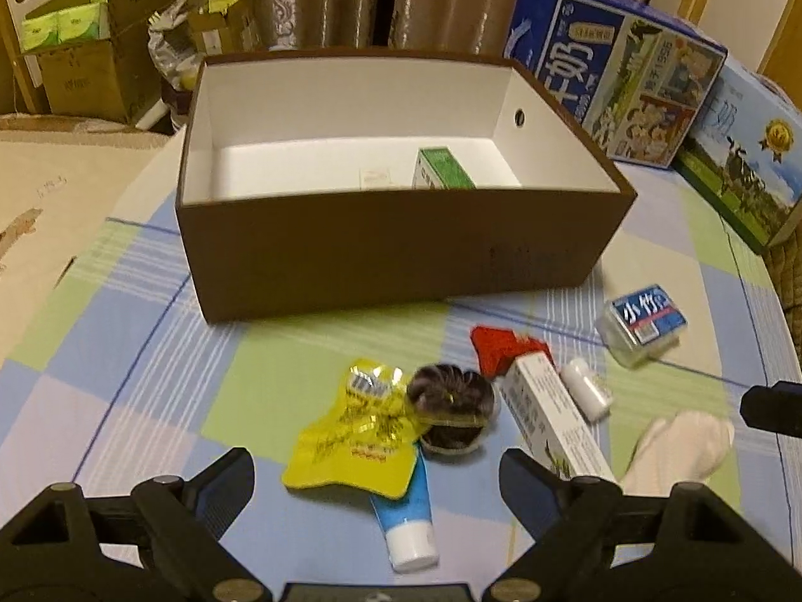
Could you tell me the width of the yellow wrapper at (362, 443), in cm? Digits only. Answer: 6.8
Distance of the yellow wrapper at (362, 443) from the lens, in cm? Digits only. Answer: 28.3
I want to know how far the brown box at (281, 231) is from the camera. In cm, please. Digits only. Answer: 29.3
